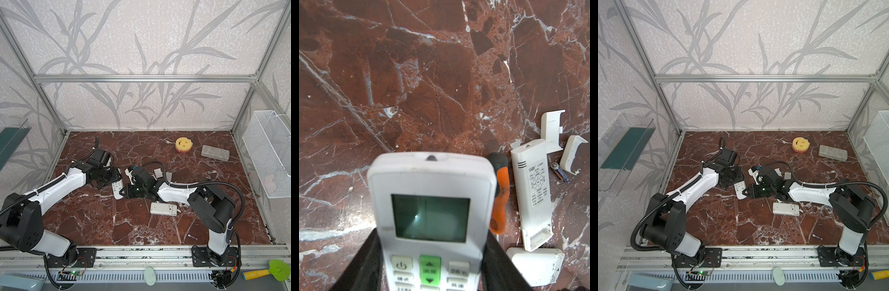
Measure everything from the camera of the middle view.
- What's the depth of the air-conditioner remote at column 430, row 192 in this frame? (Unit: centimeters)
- 7.0 cm
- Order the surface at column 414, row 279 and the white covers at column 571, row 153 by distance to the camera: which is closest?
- The surface at column 414, row 279
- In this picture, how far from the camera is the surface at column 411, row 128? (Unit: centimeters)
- 17.0 cm
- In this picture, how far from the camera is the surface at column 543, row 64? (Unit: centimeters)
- 23.5 cm
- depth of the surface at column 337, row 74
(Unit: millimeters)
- 136 mm
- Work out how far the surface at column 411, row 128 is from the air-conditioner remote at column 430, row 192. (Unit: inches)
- 4.3 in
